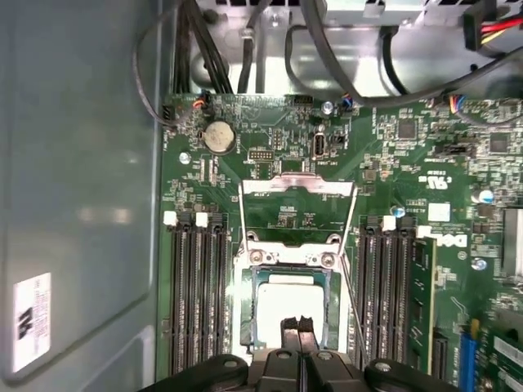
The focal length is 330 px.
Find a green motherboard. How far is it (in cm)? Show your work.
Location: (398, 195)
Opposite edges: (160, 234), (503, 246)
Span in pixels = √((503 - 160)² + (246 - 234)²) = 343 px
Actual span ≈ 22.4 cm
Distance = focal length · actual span / span in pixels = 330 · 22.4 / 343 = 21.6 cm
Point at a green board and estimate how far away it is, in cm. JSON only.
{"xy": [413, 158], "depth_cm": 21.0}
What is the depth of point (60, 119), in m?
0.123
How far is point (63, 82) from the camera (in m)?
0.123
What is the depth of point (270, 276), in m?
0.209
